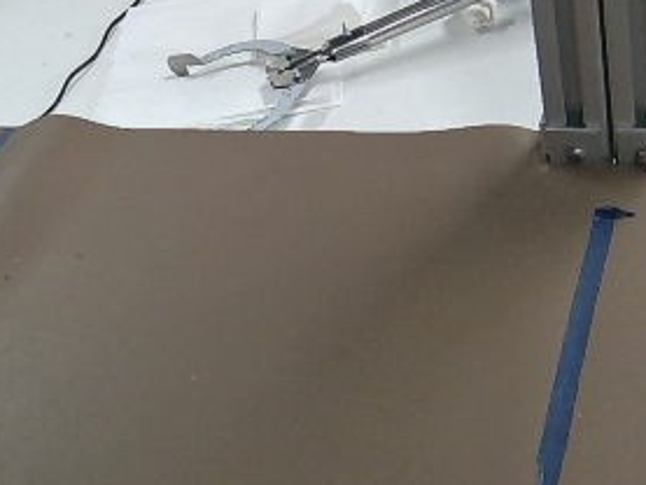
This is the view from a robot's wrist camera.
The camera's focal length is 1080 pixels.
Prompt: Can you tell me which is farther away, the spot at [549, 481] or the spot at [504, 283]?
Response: The spot at [504, 283]

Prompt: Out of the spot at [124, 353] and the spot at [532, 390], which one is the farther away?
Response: The spot at [124, 353]

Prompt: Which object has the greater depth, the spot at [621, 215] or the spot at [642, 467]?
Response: The spot at [621, 215]

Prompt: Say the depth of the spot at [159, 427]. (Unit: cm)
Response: 50 centimeters

